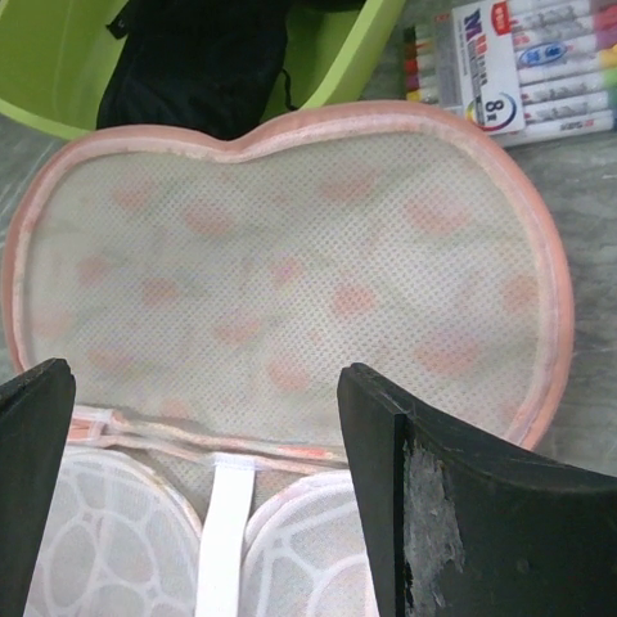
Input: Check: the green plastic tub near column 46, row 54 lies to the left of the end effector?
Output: yep
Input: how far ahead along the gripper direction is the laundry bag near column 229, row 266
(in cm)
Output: 13.8 cm
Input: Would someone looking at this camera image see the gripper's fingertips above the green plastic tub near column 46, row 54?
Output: nope
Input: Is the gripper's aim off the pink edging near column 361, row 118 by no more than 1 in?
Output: nope
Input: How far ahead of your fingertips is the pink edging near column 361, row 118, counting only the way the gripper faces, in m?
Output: 0.151 m
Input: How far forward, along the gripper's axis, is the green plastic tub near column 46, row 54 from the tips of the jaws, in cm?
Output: 33.6 cm
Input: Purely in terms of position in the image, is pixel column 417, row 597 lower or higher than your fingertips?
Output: lower
